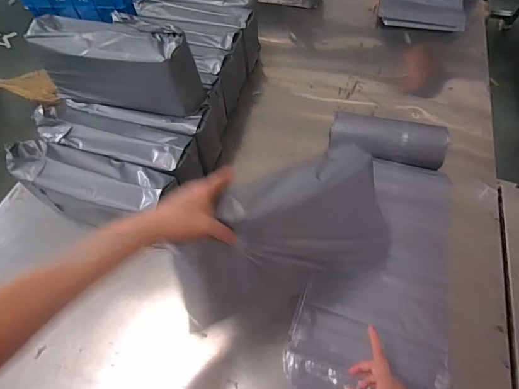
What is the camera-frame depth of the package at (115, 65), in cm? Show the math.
Opposite edges: (36, 58), (198, 74)
Physical span across the line of sight ≈ 33.0 cm
Span in pixels = √((198 − 36)² + (74 − 58)²) = 163 px
Focal length ≈ 360 px
Depth = focal length × physical span ÷ span in pixels = 360 × 33.0 ÷ 163 = 72.9 cm
